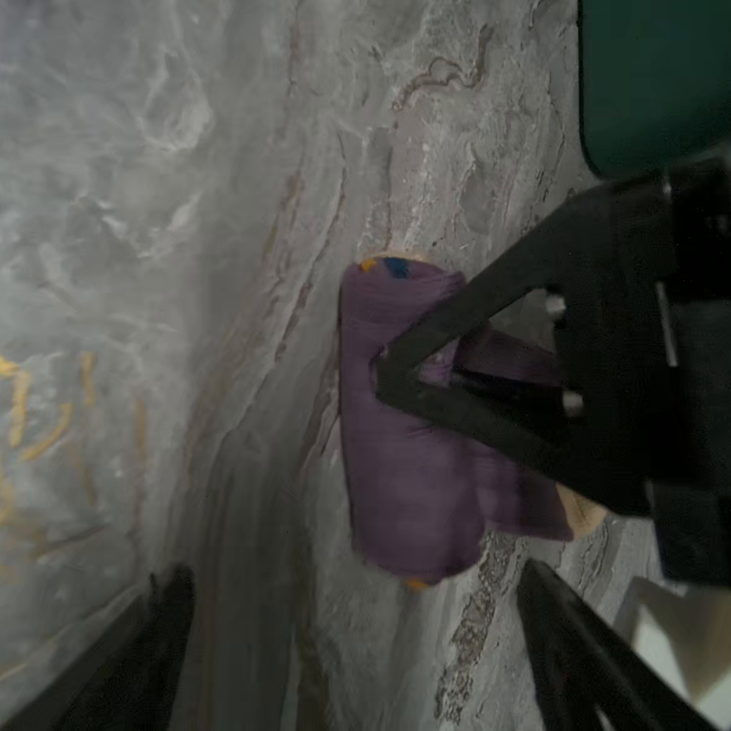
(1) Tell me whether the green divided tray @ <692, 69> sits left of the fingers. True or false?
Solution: false
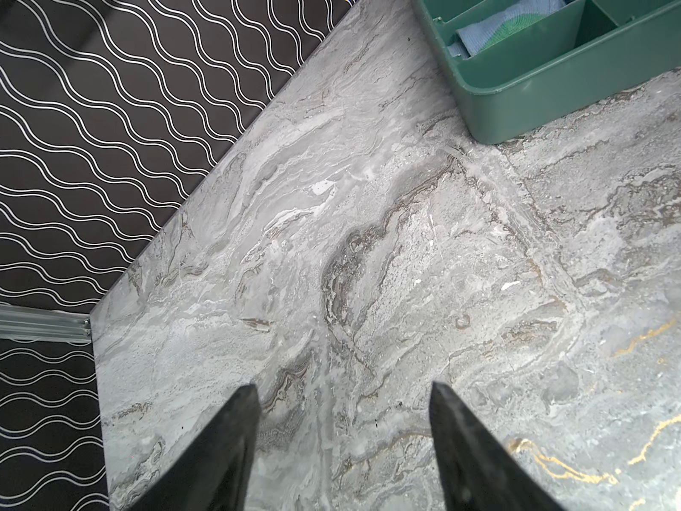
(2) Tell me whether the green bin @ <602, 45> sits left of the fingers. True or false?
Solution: false
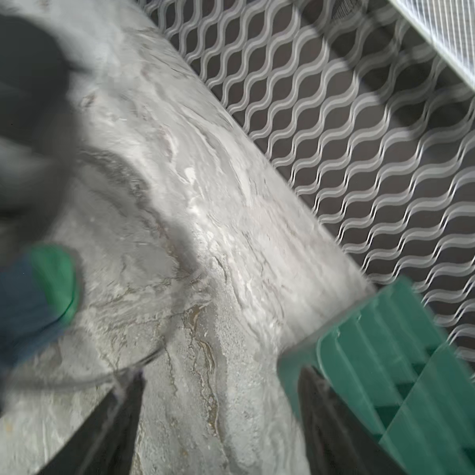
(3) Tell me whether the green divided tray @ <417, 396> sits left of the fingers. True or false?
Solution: false
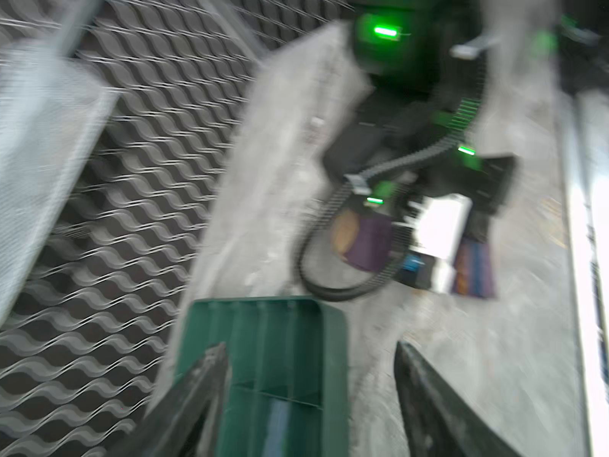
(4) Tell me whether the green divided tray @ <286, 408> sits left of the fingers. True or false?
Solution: true
